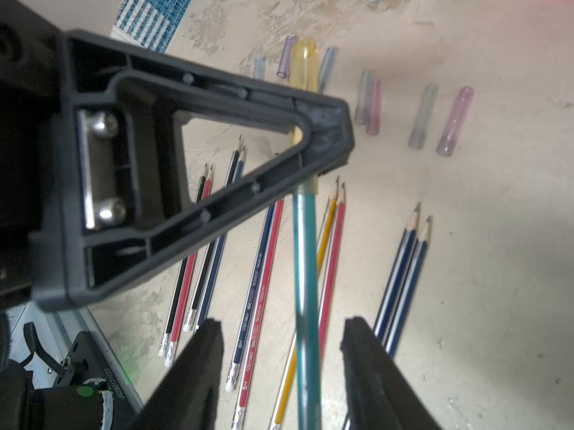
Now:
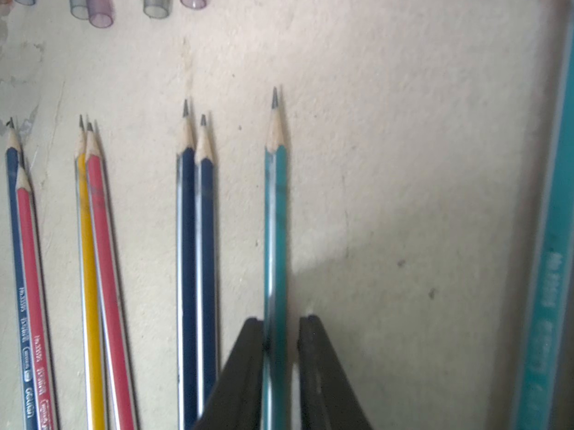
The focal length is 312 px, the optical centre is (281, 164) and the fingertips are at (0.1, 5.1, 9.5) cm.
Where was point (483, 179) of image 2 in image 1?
out of view
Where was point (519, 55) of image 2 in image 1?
out of view
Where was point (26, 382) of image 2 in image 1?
[247, 309]
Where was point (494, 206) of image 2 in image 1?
out of view
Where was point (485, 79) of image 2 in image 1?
out of view
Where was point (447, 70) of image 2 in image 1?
out of view
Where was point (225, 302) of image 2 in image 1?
[408, 325]
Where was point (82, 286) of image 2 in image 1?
[304, 271]
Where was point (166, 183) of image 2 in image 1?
[387, 241]
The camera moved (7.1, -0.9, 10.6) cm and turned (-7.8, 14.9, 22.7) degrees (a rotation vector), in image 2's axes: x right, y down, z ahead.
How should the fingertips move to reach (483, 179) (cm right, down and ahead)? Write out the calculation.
Match in image 1: out of view, so can't triangulate
Estimated depth ≈ 8.1 cm
Right of the camera = (x − centre x) × depth / focal length = (483 − 281) × 8.1 / 312 = 5.2 cm
Down from the camera = (y − centre y) × depth / focal length = (179 − 164) × 8.1 / 312 = 0.4 cm
Offset = (right, down, depth) − fingertips = (5.2, 0.4, 8.1) − (0.1, 5.1, 9.5) = (5.1, -4.7, -1.4) cm
Between the fingers? no
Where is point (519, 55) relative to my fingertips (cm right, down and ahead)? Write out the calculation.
Match in image 1: out of view, so can't triangulate
Estimated depth ≈ 7.9 cm
Right of the camera ≈ 6.1 cm
Down from the camera ≈ -2.6 cm
Offset = (right, down, depth) − fingertips = (6.1, -2.6, 7.9) − (0.1, 5.1, 9.5) = (6.0, -7.7, -1.6) cm
Between the fingers? no
